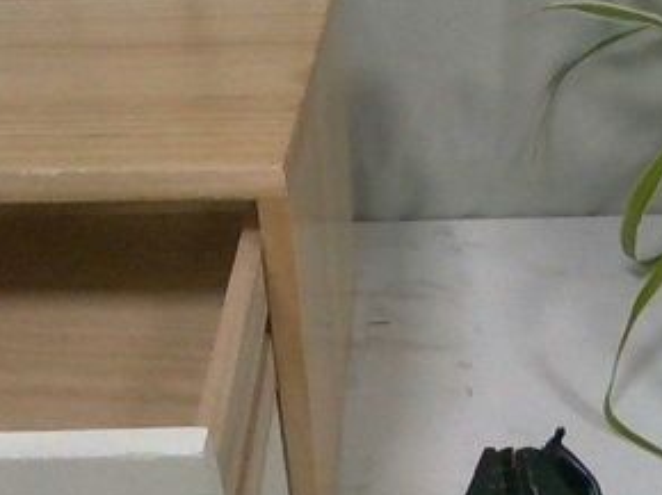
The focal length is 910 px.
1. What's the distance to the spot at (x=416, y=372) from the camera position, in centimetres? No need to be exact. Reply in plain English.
Looking through the camera, the spot at (x=416, y=372) is about 56 cm away.
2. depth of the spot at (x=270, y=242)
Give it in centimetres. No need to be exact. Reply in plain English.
In camera coordinates, the spot at (x=270, y=242) has a depth of 32 cm.
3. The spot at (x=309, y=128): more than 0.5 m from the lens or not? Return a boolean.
False
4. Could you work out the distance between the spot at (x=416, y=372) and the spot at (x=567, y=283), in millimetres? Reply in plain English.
As the crow flies, the spot at (x=416, y=372) to the spot at (x=567, y=283) is 148 mm.
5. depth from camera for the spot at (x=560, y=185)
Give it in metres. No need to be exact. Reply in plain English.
Looking through the camera, the spot at (x=560, y=185) is about 0.70 m away.
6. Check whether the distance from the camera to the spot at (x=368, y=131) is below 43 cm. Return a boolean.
False
